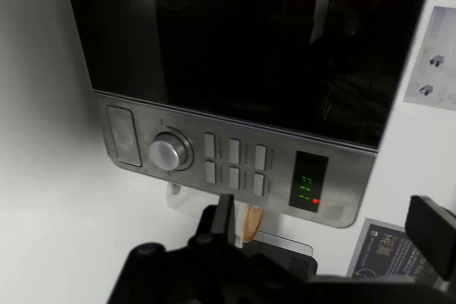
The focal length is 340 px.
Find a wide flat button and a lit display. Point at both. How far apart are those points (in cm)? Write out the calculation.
Wide flat button: pixel (125, 136), depth ≈ 30.5 cm
Lit display: pixel (308, 181), depth ≈ 26.0 cm
Gap in the image plane ≈ 16.3 cm
Depth gap = 30.5 - 26.0 = 4.5 cm
Total distance = sqrt(gap in the image plane^2 + depth gap^2) = sqrt(16.3^2 + 4.5^2) = 16.9 cm
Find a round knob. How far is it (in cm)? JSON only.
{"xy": [167, 152], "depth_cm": 28.3}
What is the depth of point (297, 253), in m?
0.759
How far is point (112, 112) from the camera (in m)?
0.295
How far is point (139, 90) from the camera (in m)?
0.272
